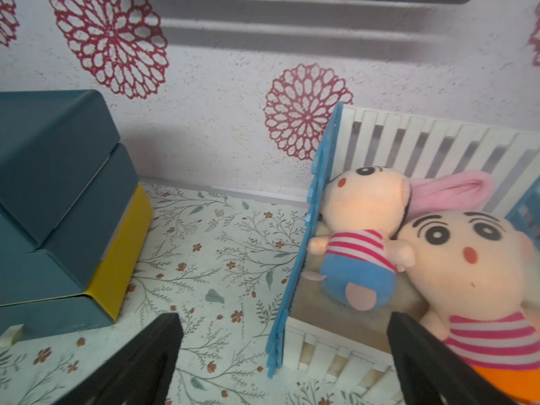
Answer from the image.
> What's the distance to point (537,309) from the camera position? Answer in a sentence.
It's roughly 20.2 cm from the lens.
> Can you tell if point (147,385) is closer to the camera than point (102,175)? (Y/N)
Y
> From where this photo was taken, how far away is point (422,17)? Tell me briefly.
About 29.8 cm from the camera.
> Which sits in front relative to the camera, point (487,54) or point (182,180)? Tell me briefly.
Closer: point (487,54)
> Estimate the distance that separates point (537,309) and point (102,175). Tell me briefly.
51.5 cm or so.
> Can you estimate how far point (487,54) is from point (147,385)? Answer in a sentence.
The distance is about 49.1 cm.
> Tell me how far into the scene point (406,115) sits, measured from the camera. Tell me briefly.
30.3 cm from the camera.
